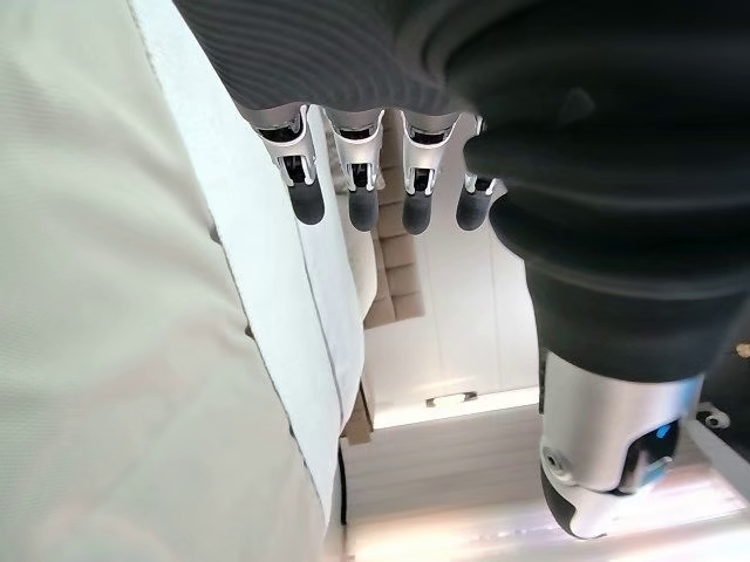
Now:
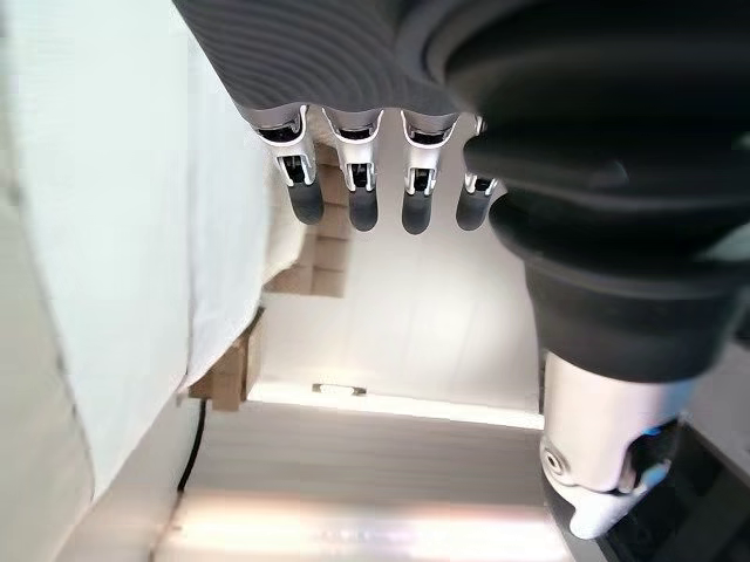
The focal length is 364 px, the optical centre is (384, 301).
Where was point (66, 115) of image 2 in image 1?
[254, 266]
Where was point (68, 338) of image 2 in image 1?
[290, 413]
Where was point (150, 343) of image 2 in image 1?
[321, 401]
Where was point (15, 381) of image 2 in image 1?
[278, 450]
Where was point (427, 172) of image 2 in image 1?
on the gripper
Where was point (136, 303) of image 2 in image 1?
[309, 375]
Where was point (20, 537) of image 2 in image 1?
out of view
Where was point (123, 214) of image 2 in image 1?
[289, 315]
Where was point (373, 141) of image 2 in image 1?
on the gripper
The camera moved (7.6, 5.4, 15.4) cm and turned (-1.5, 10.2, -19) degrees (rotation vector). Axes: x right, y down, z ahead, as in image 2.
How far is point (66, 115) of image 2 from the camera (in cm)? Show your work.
Match in image 1: (254, 266)
Lens distortion: small
Corrected for the turn = (254, 266) rotated by (1.5, -10.2, 19) degrees = (198, 198)
Shift in x = 198 − 66 = 132 px
Pixels from centre = 198 − 384 = -186 px
Depth = (focal length × move right − pixels from centre × move ahead) ÷ shift = (364 × 7.6 − (-186) × 15.4) ÷ 132 = (2766.4 − (-2864.4)) ÷ 132 = 5630.8 ÷ 132 = 42.7 cm
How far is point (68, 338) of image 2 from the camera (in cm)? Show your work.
Match in image 1: (290, 413)
Lens distortion: small
Corrected for the turn = (290, 413) rotated by (1.5, -10.2, 19) degrees = (186, 360)
Shift in x = 186 − 68 = 118 px
Pixels from centre = 186 − 384 = -198 px
Depth = (focal length × move right − pixels from centre × move ahead) ÷ shift = (364 × 7.6 − (-198) × 15.4) ÷ 118 = (2766.4 − (-3049.2)) ÷ 118 = 5815.6 ÷ 118 = 49.3 cm
